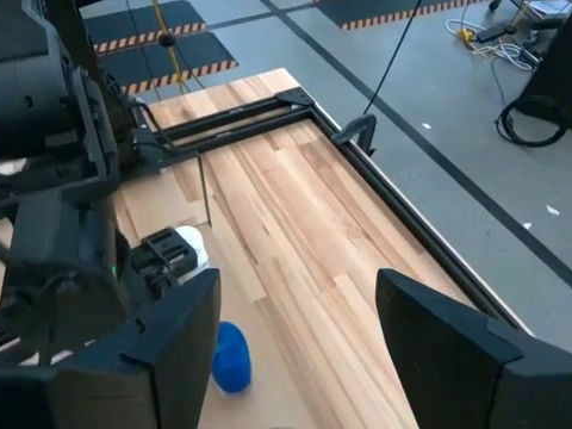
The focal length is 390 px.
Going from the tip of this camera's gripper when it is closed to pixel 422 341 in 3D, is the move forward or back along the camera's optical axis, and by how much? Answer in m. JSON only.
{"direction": "back", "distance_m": 0.026}

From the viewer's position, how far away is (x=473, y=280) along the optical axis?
55.2 centimetres

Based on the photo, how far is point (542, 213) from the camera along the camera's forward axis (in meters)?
1.746

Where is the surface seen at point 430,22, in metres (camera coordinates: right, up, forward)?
(1.026, 1.369, 2.817)

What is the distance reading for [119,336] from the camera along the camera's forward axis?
0.066 meters

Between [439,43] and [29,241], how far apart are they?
9.619 feet

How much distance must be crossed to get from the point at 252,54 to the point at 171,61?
510 millimetres

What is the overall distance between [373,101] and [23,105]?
7.139 feet

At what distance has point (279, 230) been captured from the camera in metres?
0.608

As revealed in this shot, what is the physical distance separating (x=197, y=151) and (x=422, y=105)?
183.5 cm

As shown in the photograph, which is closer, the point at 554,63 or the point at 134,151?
the point at 134,151

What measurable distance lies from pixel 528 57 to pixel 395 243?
8.238ft

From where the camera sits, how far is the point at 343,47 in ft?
8.425

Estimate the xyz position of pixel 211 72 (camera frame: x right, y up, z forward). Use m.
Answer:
(-0.447, 0.849, 2.303)

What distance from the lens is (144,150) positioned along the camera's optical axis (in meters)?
0.662

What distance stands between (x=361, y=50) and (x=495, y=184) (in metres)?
1.257

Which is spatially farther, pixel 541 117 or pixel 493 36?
pixel 493 36

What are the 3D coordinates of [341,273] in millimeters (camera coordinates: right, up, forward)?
(79, -86, 567)

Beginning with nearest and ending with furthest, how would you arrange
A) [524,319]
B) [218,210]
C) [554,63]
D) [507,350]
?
[507,350], [218,210], [524,319], [554,63]

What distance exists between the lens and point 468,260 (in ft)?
5.176

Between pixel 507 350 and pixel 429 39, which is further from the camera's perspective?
pixel 429 39

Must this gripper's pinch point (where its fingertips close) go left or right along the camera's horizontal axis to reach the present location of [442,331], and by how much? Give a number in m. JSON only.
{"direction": "right", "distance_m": 0.025}

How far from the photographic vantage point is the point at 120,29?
100.07 inches

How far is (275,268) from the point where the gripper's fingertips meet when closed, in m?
0.461

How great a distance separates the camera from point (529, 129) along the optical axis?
208.7 cm

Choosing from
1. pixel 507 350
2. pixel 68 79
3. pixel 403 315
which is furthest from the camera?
pixel 68 79

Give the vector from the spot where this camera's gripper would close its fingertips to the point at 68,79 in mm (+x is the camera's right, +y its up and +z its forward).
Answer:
(-127, 96, 103)
